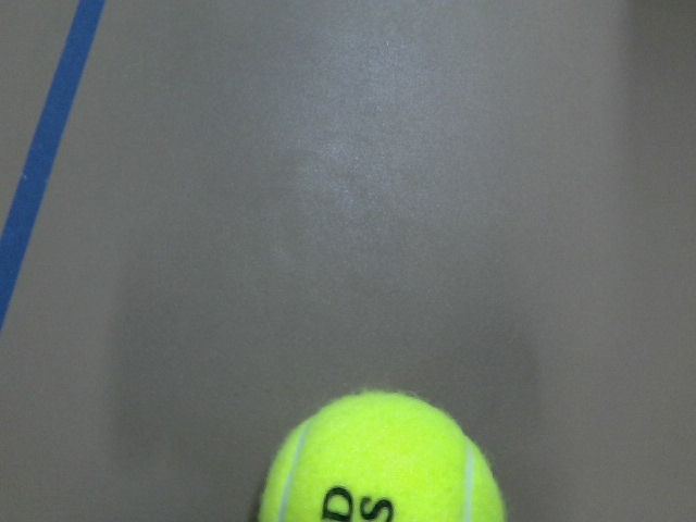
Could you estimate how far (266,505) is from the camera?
134 millimetres

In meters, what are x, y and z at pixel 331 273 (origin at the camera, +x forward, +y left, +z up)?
(0.194, 0.007, -0.006)

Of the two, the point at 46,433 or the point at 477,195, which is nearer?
the point at 46,433

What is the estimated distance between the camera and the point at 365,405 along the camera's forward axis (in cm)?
14.2

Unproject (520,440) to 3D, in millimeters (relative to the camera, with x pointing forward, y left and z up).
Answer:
(189, -65, -69)

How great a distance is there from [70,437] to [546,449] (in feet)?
0.563

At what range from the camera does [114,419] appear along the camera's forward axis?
174 mm

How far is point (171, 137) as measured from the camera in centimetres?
19.8

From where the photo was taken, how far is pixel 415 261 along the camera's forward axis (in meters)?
0.200

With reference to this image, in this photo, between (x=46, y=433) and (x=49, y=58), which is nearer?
(x=46, y=433)

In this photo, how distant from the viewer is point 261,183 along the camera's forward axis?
0.651ft

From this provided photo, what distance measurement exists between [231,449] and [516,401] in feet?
0.352

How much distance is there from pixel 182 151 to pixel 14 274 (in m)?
0.075

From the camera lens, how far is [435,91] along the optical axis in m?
0.217

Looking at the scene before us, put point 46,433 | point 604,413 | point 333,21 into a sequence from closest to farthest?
point 46,433 < point 604,413 < point 333,21

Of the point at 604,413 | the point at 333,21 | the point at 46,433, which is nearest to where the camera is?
the point at 46,433

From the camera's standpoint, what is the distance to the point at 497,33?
227 millimetres

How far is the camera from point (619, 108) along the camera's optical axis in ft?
0.743

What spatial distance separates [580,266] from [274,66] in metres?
0.152

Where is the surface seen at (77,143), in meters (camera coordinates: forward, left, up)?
(0.193, 0.104, 0.045)

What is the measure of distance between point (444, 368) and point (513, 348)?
2.9 centimetres

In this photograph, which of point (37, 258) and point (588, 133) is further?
point (588, 133)

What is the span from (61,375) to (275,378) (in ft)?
0.244
